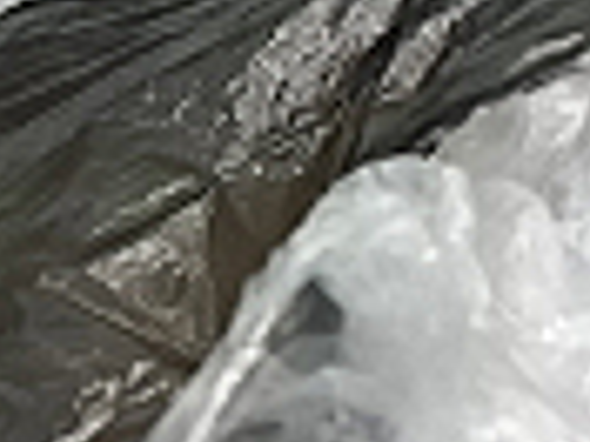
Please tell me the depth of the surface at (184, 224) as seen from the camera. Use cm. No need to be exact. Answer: 14 centimeters
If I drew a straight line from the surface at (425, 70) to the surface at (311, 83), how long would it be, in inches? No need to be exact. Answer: 1 inch
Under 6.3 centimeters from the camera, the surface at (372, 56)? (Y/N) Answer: N
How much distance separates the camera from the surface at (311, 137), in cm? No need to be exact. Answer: 14 centimeters
